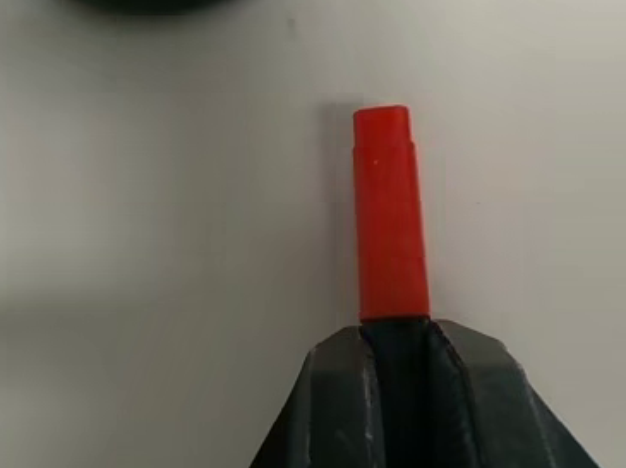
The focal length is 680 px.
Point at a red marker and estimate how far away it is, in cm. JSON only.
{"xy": [388, 216], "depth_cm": 10.3}
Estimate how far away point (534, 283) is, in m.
0.106
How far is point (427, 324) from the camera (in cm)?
9.6
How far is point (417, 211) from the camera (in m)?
0.105
